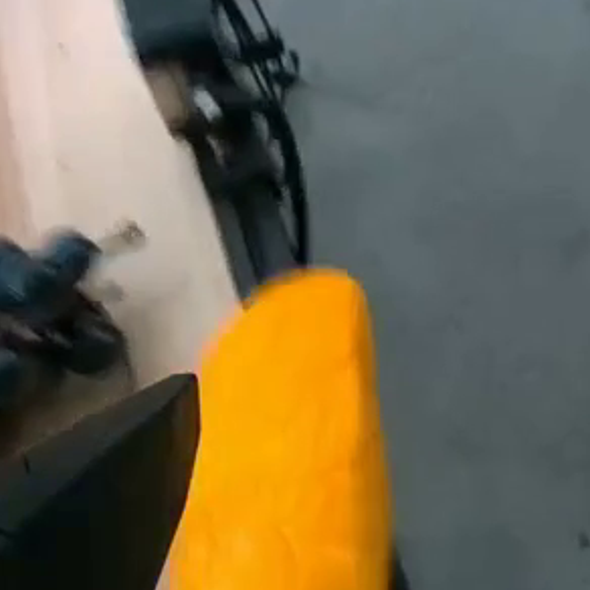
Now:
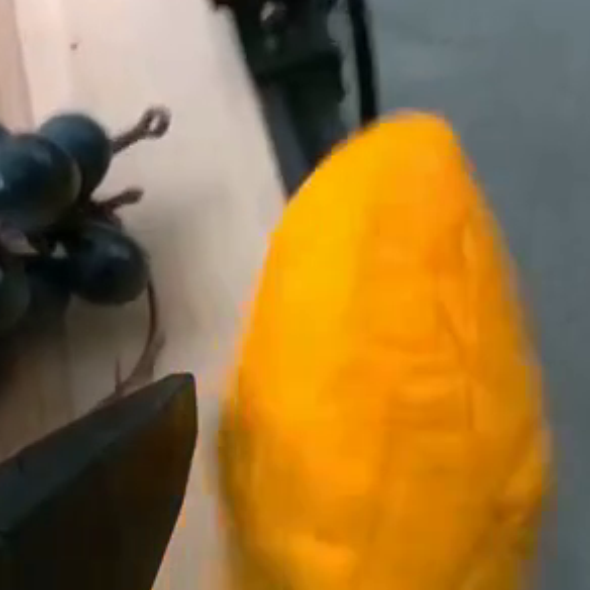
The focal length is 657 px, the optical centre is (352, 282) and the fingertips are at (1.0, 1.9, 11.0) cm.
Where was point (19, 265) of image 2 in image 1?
[26, 349]
